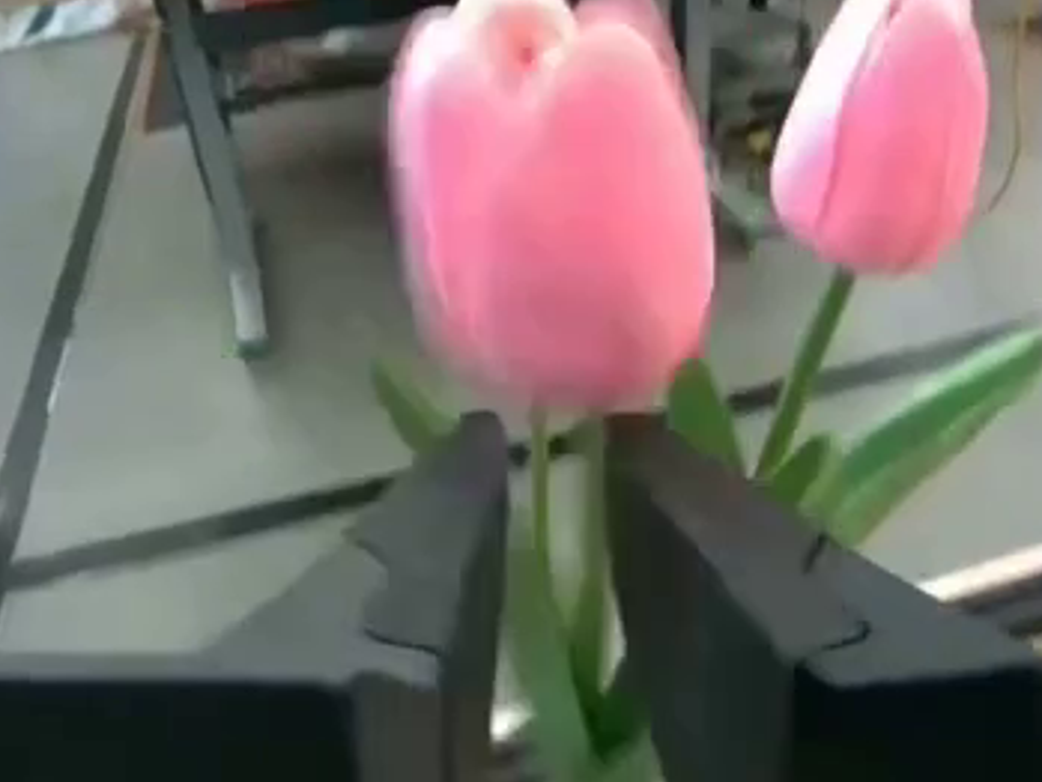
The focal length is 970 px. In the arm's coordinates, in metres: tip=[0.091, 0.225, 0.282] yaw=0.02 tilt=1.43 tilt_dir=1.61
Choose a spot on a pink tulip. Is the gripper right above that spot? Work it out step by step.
Pink tulip: pixel (550, 156)
Where the gripper would land: (557, 452)
Error right in the image ≈ 0.001 m
Error up in the image ≈ -0.002 m
Image right, in the arm's axes = (cos(yaw), sin(yaw)) = (cos(0.02), sin(0.02)) = (1.000, 0.020)
Image up, in the arm's axes = (-sin(yaw), cos(yaw)) = (-0.020, 1.000)
Move = error right × image right + error up × image up = 0.001 × (1.000, 0.020) + (-0.002) × (-0.020, 1.000) = (0.001, -0.002) m
Goal = tip + move = (0.091, 0.225) + (0.001, -0.002) = (0.092, 0.223) m
Length of the move = √(0.001² + (-0.002)²) = 0.002 m
Lined up (within 0.02 m)? 0.002 < 0.02, so yes
